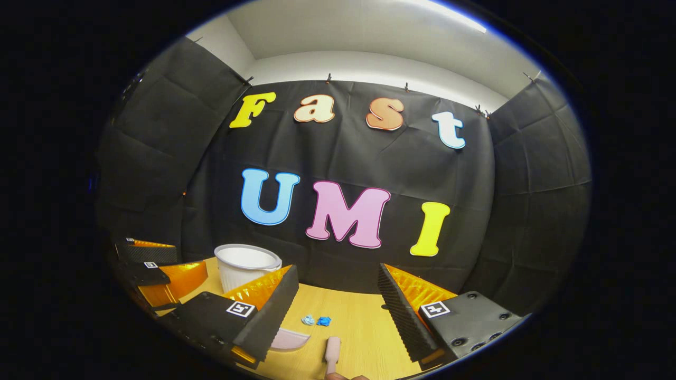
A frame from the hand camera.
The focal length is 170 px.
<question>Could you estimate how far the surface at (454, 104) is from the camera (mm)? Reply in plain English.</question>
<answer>Measured from the camera, the surface at (454, 104) is 811 mm away.</answer>
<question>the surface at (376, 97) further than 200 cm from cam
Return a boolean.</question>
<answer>false</answer>
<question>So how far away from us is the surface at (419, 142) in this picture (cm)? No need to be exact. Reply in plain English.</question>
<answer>The distance from the camera to the surface at (419, 142) is 77 cm.</answer>
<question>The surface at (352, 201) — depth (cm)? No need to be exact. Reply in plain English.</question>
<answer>The distance from the camera to the surface at (352, 201) is 74 cm.</answer>
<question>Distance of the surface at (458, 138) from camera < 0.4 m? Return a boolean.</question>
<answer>false</answer>
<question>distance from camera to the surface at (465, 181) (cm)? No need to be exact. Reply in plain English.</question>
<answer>From the viewpoint of this photo, the surface at (465, 181) is 72 cm away.</answer>
